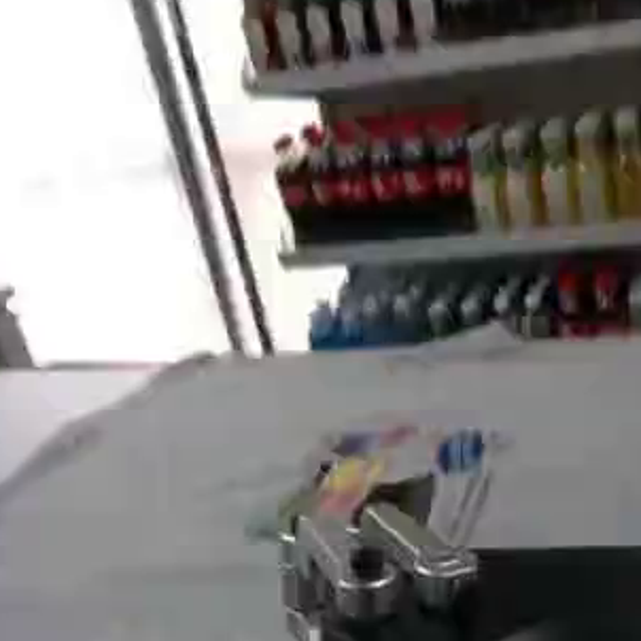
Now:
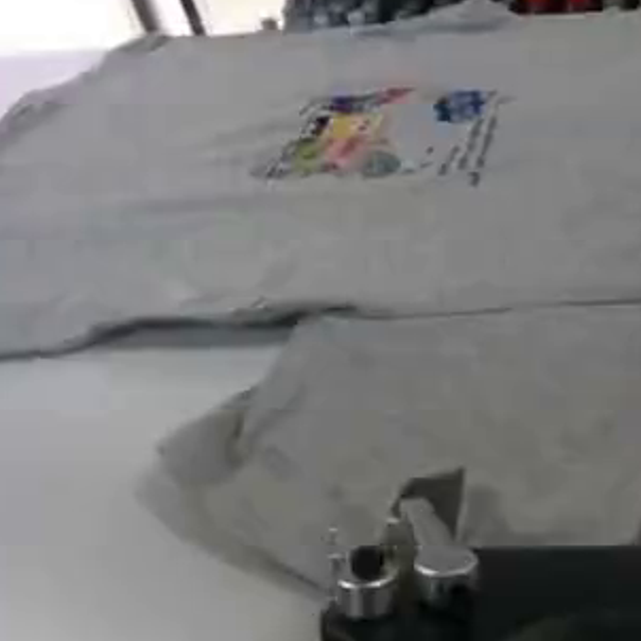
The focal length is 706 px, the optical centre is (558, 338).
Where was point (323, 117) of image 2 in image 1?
[326, 463]
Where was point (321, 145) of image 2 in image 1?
[318, 498]
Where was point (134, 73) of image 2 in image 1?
[176, 394]
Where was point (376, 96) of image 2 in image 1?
[383, 436]
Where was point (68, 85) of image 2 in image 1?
[109, 411]
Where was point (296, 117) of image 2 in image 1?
[307, 459]
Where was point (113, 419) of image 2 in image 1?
out of view
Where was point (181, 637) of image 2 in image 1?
out of view
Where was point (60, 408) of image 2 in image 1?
out of view
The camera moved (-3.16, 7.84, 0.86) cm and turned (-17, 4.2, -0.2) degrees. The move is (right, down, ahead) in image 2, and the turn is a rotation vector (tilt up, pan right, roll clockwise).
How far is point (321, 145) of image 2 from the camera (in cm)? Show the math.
Same point in image 1: (318, 498)
Lens distortion: small
With the camera's turn undone = (318, 498) rotated by (17, -4.2, 0.2) degrees = (264, 286)
Parallax in y = 286 - 145 = 141 px
Pixels from centre = 286 - 338 = -52 px
Depth = (focal length * move down - pixels from centre * move ahead) / parallax = (706 * 7.84 - (-52) * 0.86) / 141 = (5535.04 - (-44.72)) / 141 = 5579.76 / 141 = 39.6 cm
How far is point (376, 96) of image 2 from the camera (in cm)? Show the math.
Same point in image 1: (383, 436)
Lens distortion: small
With the camera's turn undone = (383, 436) rotated by (17, -4.2, 0.2) degrees = (326, 224)
Parallax in y = 224 - 96 = 128 px
Pixels from centre = 224 - 338 = -114 px
Depth = (focal length * move down - pixels from centre * move ahead) / parallax = (706 * 7.84 - (-114) * 0.86) / 128 = (5535.04 - (-98.04)) / 128 = 5633.08 / 128 = 44.0 cm
